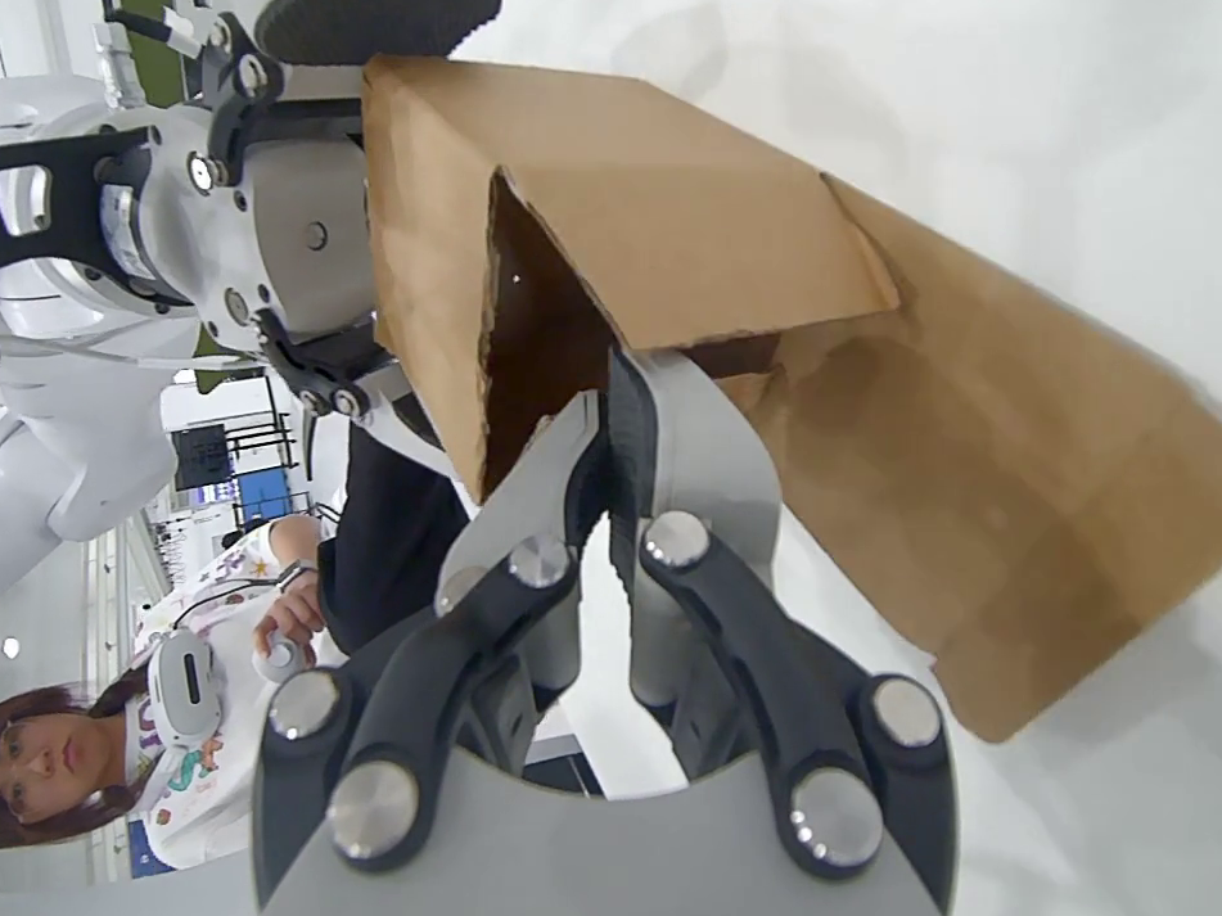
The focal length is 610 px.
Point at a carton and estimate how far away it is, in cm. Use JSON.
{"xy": [1017, 482], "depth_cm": 11.2}
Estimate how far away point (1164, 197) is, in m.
0.088
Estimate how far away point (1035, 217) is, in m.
0.104
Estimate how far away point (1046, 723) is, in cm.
11.6
